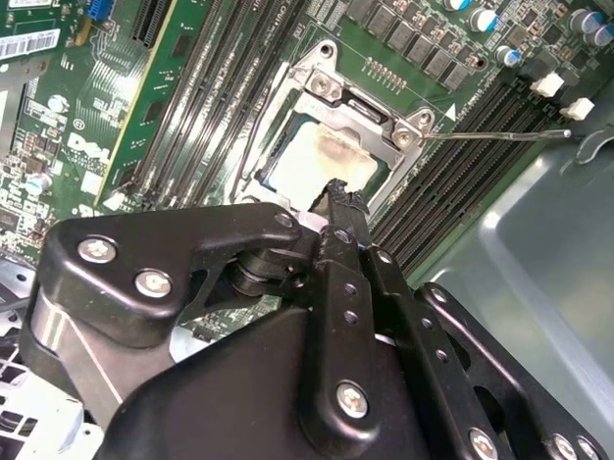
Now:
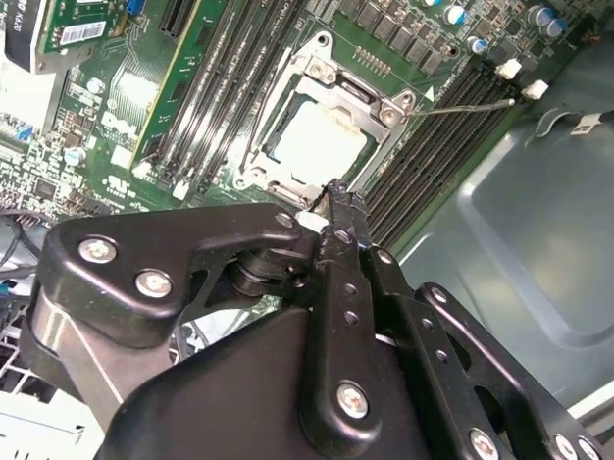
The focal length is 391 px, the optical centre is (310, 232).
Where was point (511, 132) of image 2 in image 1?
[544, 155]
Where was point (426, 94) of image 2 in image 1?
[447, 113]
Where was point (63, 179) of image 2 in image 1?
[26, 209]
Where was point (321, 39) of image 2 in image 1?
[324, 49]
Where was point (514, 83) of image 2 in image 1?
[554, 102]
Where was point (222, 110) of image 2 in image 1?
[207, 131]
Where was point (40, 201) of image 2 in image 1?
[2, 233]
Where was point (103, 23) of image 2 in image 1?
[56, 31]
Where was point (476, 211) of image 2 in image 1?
[500, 243]
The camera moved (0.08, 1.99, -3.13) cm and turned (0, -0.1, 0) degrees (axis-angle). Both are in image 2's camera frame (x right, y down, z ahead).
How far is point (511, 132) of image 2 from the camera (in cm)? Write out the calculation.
In image 1: (544, 155)
Lens distortion: small
With the camera's turn undone = (544, 155) rotated by (0, 0.1, 0) degrees = (545, 155)
Parallax in x = 545 - 511 = 34 px
Pixels from centre = 545 - 310 = 235 px
Depth = (focal length · move right - pixels from centre · move ahead) / parallax = (391 · 0.08 - 235 · (-3.13)) / 34 = (31.28 - (-735.55)) / 34 = 766.83 / 34 = 22.6 cm
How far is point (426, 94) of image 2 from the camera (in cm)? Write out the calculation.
In image 1: (447, 113)
Lens distortion: small
With the camera's turn undone = (447, 113) rotated by (0, 0.1, 0) degrees = (448, 113)
Parallax in x = 448 - 426 = 22 px
Pixels from centre = 448 - 310 = 138 px
Depth = (focal length · move right - pixels from centre · move ahead) / parallax = (391 · 0.08 - 138 · (-3.13)) / 22 = (31.28 - (-431.94)) / 22 = 463.22 / 22 = 21.1 cm
